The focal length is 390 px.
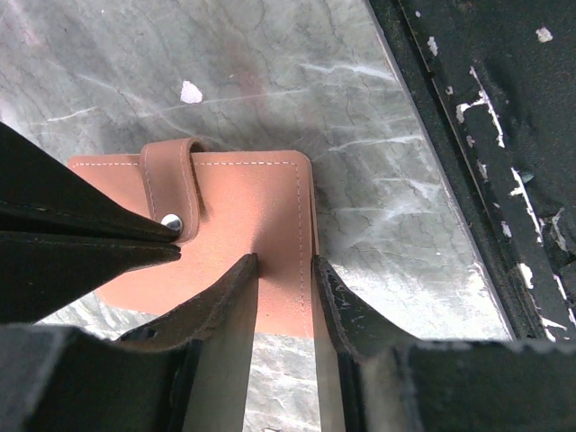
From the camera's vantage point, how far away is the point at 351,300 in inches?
3.82

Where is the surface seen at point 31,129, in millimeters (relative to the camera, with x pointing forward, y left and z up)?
(190, 124, 42)

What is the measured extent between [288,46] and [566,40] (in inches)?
3.28

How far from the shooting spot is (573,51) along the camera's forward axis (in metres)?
0.105

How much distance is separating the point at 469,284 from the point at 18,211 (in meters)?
0.139

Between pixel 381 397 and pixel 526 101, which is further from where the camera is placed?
pixel 526 101

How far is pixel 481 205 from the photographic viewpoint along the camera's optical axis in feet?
0.421

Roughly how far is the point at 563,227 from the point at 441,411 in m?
0.120

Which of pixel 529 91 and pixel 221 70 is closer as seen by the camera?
pixel 529 91

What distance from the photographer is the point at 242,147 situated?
0.153 m

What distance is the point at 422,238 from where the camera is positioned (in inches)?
5.49

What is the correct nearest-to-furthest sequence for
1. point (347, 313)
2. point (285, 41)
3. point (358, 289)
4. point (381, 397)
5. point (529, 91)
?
point (381, 397) → point (347, 313) → point (529, 91) → point (285, 41) → point (358, 289)

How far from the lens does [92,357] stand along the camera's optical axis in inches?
1.48

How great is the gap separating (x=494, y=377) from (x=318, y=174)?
118mm

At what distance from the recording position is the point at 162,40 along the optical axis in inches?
5.90

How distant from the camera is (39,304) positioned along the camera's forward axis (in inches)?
3.51

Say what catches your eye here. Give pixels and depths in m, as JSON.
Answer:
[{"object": "table", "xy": [390, 207], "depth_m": 0.140}, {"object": "black rail", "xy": [552, 180], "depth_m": 0.118}]

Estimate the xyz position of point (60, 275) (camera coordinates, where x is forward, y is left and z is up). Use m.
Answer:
(0.096, 0.055, -0.015)
